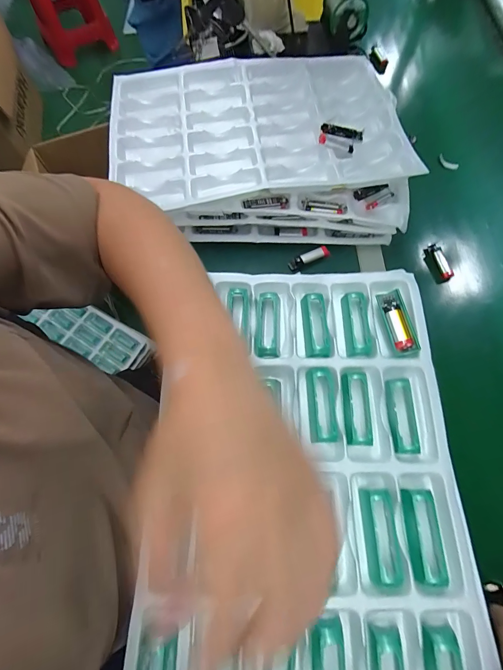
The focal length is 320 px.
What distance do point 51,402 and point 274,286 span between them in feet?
0.903

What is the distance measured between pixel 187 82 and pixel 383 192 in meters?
0.395

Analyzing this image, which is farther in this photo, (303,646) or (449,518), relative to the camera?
(449,518)

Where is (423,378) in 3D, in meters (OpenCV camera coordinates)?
(0.198, 0.048, 0.366)

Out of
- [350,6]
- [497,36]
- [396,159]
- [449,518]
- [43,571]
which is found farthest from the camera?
[497,36]

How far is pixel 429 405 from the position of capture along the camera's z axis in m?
0.361

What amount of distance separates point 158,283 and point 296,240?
0.337m

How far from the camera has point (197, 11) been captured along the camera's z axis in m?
0.521

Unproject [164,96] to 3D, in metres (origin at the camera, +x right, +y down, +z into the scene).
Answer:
(-0.154, -0.427, 0.553)

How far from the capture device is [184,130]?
0.500 meters

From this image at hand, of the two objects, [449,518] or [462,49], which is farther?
[462,49]

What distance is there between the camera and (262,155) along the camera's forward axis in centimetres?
48.8

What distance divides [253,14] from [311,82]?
0.801ft

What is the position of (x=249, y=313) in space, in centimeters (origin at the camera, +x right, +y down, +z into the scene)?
(-0.2, -2.9, 40.2)

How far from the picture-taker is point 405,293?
39.2 centimetres

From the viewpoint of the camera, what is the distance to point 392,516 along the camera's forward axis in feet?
1.066

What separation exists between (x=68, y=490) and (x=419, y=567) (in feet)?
1.038

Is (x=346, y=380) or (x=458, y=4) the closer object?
(x=346, y=380)

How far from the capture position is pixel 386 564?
0.316 m

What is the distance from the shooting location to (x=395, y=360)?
373 mm

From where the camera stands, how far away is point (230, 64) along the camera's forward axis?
1.799 feet

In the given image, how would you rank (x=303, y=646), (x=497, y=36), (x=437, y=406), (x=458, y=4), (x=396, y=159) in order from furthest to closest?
(x=458, y=4) → (x=497, y=36) → (x=396, y=159) → (x=437, y=406) → (x=303, y=646)

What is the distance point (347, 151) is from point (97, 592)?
0.600m
